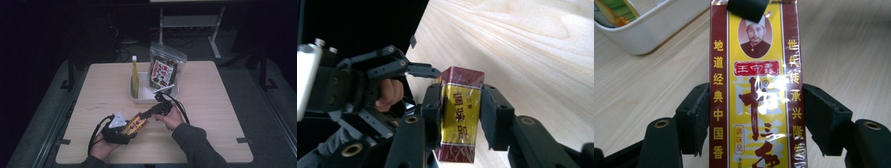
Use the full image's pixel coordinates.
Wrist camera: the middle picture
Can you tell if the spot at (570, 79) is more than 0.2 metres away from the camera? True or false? false
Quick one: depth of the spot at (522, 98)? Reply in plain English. Depth: 0.155 metres.
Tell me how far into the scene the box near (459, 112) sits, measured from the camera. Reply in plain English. About 0.094 metres.
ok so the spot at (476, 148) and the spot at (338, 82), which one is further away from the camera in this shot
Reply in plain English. The spot at (476, 148) is more distant.
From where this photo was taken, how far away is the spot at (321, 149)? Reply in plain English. 0.382 metres.
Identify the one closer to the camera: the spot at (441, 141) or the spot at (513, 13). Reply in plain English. The spot at (441, 141) is nearer.
